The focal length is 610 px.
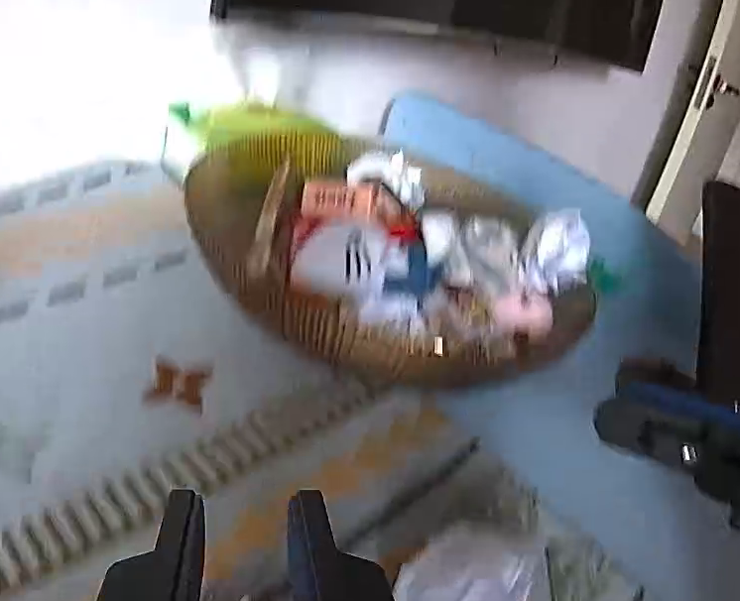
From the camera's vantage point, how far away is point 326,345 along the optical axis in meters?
0.29

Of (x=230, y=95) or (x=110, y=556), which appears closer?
(x=110, y=556)

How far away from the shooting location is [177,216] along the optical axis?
45.0 centimetres

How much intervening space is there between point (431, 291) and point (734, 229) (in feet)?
0.75

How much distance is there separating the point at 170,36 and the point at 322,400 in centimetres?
32.8

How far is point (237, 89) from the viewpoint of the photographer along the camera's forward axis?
49.6 centimetres

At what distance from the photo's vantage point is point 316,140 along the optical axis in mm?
475

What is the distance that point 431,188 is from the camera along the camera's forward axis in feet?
1.53

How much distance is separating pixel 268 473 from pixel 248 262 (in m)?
0.11

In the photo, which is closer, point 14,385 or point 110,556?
point 110,556

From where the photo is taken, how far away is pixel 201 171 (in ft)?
1.21

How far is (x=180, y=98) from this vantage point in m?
0.49

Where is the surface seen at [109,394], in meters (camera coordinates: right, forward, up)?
(-0.134, 0.294, -0.048)

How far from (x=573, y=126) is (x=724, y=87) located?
2.601ft

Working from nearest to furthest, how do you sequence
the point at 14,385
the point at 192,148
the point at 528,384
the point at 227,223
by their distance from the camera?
1. the point at 14,385
2. the point at 227,223
3. the point at 528,384
4. the point at 192,148

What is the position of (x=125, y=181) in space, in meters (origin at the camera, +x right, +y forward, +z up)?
(-0.199, 0.471, 0.102)

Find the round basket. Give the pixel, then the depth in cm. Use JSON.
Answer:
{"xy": [388, 287], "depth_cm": 31.6}

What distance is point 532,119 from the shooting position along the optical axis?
100.1 cm
